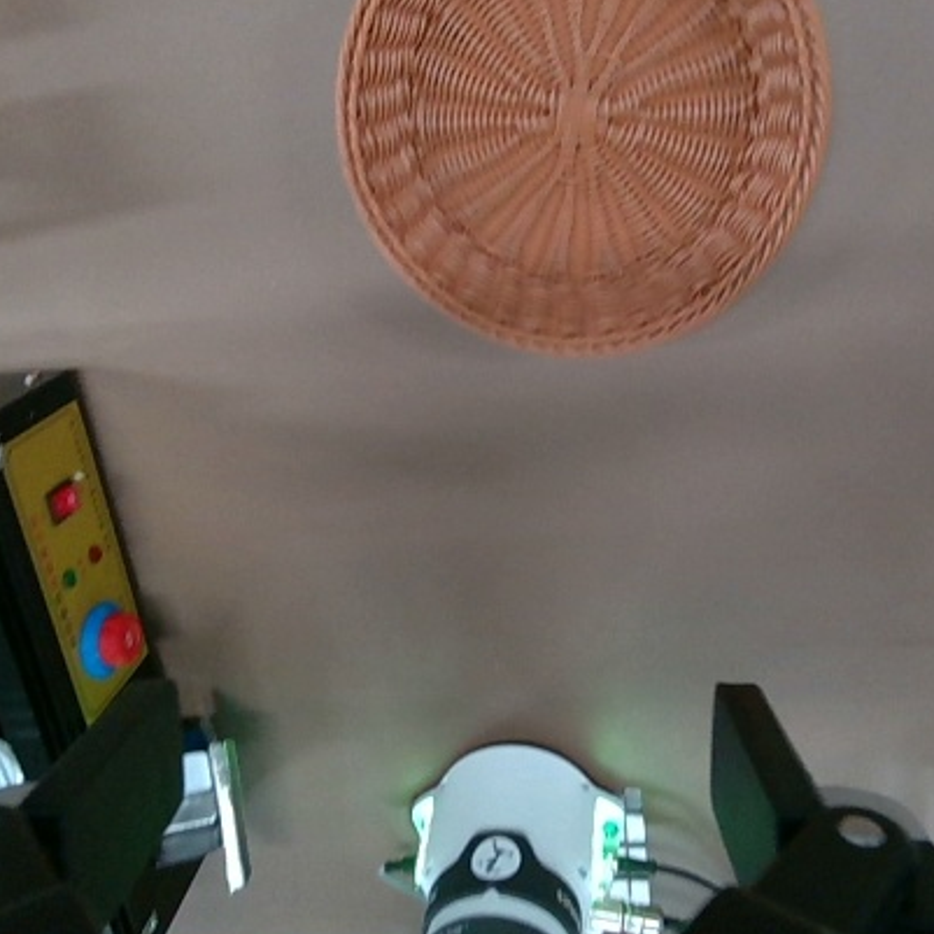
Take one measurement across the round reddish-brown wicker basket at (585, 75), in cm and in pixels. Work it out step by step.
True span ≈ 28.8 cm
Edge pixels: (338, 96), (828, 96)
Apparent span = 828 - 338 = 490 px
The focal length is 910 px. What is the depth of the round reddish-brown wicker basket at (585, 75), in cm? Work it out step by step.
Depth = focal length × true span / apparent span = 910 × 28.8 / 490 = 53.5 cm
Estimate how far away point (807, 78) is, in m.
0.514
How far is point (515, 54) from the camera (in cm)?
56.7
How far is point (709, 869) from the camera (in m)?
0.807
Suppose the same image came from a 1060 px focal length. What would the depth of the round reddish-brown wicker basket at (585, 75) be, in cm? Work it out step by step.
Depth = focal length × true span / apparent span = 1060 × 28.8 / 490 = 62.3 cm
